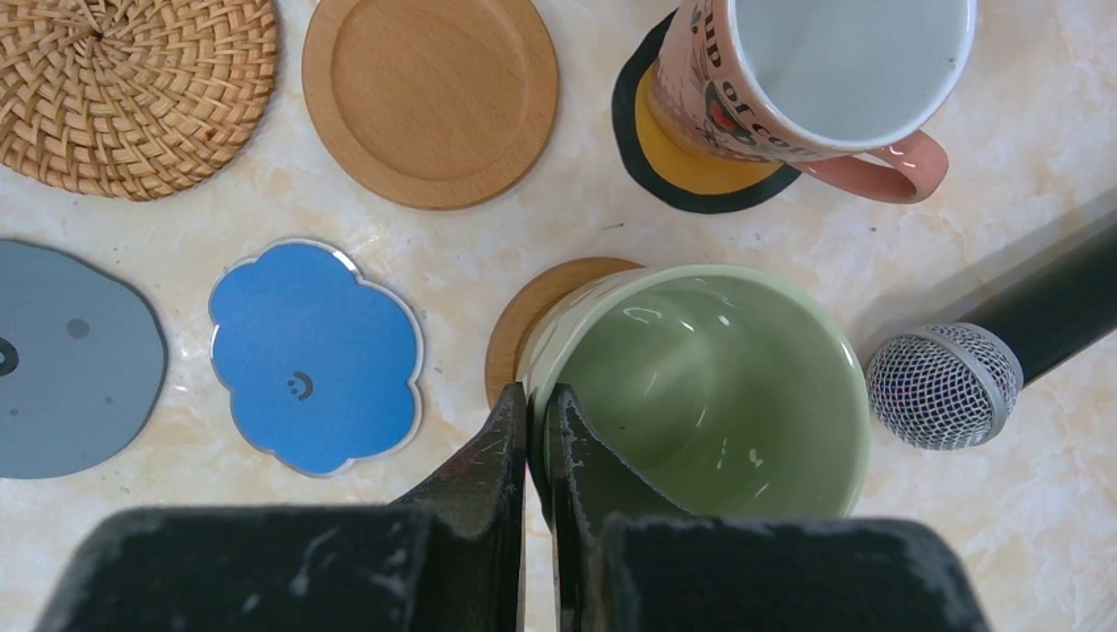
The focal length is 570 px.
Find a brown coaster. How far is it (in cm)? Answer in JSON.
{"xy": [428, 71], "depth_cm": 20.2}
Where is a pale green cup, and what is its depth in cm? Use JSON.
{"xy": [704, 358], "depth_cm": 19.1}
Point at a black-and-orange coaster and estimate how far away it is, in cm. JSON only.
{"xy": [711, 184], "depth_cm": 22.9}
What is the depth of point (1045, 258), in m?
0.264
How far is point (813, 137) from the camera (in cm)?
14.0
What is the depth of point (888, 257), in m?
0.250
